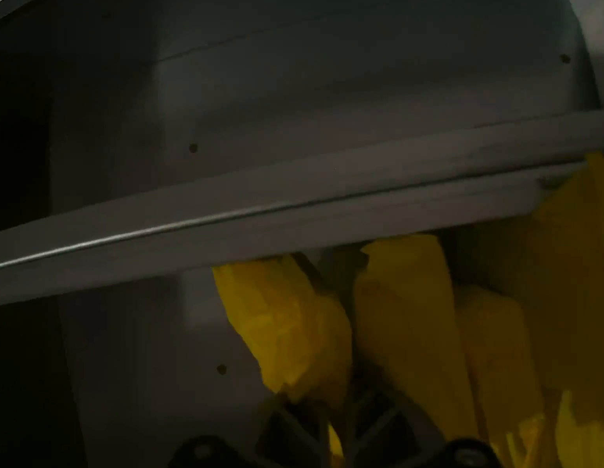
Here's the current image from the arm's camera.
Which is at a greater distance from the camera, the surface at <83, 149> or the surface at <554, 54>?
surface at <83, 149>
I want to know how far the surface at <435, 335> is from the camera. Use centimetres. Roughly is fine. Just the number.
9
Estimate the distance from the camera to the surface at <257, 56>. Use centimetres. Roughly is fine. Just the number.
20
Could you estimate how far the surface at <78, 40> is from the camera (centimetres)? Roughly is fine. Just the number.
18
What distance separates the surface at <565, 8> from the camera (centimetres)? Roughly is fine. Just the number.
17
